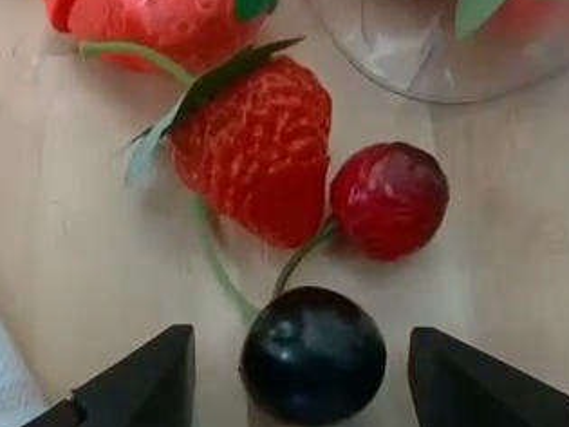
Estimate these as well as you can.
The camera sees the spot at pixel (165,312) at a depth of 0.12 meters.
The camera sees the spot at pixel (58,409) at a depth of 0.07 meters.
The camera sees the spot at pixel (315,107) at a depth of 0.11 meters.
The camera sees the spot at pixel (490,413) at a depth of 0.08 meters.
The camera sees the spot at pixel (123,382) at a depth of 0.08 meters.
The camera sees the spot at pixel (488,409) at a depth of 0.08 meters.
